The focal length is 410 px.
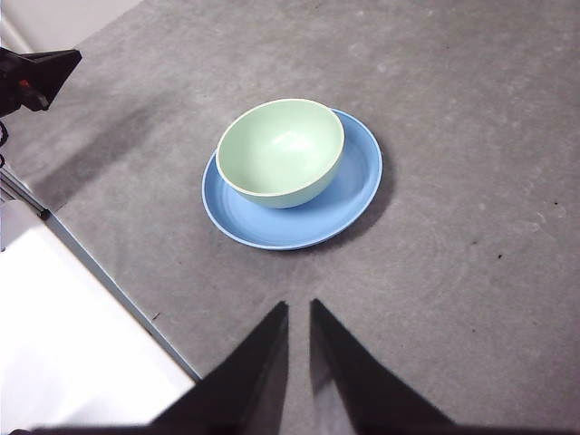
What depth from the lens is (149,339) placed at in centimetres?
39.0

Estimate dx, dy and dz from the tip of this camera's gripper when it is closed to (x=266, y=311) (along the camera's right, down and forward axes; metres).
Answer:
(-0.029, 0.059, 0.259)

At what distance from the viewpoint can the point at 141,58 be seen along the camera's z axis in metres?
0.661

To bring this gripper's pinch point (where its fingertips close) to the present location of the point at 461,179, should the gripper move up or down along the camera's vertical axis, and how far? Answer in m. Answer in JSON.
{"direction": "up", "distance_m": 0.067}

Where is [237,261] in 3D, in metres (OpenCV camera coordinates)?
(-0.061, 0.046, 0.420)

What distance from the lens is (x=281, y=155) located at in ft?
1.541

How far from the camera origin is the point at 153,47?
2.212 feet

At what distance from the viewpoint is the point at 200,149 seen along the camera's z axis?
520 millimetres

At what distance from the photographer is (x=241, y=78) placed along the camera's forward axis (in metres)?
0.585

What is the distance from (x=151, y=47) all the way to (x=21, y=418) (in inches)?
21.73

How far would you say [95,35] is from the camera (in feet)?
2.398

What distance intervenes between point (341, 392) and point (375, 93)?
488 mm

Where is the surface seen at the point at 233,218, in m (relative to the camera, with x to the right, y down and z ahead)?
(-0.069, 0.003, 0.438)

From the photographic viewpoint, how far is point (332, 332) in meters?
0.099

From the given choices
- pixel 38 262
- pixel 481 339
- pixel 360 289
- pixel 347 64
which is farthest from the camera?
pixel 347 64

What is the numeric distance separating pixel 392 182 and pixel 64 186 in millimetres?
413

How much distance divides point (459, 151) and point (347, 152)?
0.120m

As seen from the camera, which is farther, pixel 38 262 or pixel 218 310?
pixel 38 262

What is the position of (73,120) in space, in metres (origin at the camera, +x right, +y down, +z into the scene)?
(-0.328, -0.142, 0.604)

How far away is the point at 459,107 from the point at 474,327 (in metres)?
0.261

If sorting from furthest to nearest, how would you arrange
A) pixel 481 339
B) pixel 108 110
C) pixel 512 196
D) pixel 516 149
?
pixel 108 110
pixel 516 149
pixel 512 196
pixel 481 339

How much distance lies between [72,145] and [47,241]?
0.157 m

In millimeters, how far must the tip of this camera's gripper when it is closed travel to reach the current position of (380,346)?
246

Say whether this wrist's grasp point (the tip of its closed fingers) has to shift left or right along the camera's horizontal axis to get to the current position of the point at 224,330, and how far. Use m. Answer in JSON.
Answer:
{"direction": "left", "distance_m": 0.069}

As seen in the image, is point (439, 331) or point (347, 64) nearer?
point (439, 331)

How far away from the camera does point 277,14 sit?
0.660 m

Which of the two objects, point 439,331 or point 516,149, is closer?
point 439,331
